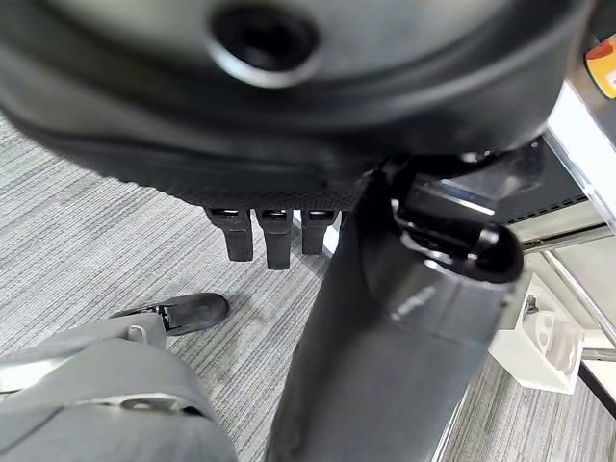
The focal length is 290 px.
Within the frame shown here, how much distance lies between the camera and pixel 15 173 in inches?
20.26

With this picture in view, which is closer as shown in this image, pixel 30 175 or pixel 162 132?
pixel 162 132

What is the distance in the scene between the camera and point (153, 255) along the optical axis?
581 millimetres

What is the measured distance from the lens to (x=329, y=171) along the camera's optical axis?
6.9 cm

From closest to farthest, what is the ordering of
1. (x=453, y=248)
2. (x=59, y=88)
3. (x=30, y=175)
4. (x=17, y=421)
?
(x=59, y=88) → (x=453, y=248) → (x=17, y=421) → (x=30, y=175)

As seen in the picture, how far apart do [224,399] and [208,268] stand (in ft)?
0.89

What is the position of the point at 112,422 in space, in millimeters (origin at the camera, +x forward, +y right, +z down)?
(125, -90, 77)

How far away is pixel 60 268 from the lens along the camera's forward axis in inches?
20.57

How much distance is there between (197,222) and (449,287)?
2.062 feet

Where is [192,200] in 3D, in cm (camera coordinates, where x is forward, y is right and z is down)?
(8.9, -3.9, -1.3)

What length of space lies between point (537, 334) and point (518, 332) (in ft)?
0.20

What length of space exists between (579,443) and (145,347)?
1.48 m

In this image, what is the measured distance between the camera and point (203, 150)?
62 millimetres

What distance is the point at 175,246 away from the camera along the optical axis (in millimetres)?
598

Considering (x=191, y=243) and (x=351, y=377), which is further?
(x=191, y=243)

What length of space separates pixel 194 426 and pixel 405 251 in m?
0.14

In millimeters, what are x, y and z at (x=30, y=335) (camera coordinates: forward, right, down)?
(493, -498, 159)

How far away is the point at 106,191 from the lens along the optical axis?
565 mm

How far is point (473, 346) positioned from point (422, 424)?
0.091 feet

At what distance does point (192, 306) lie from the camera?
1.751 ft

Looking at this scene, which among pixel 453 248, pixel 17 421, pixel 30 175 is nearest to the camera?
pixel 453 248

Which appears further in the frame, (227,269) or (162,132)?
(227,269)

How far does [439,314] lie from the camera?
0.07 m
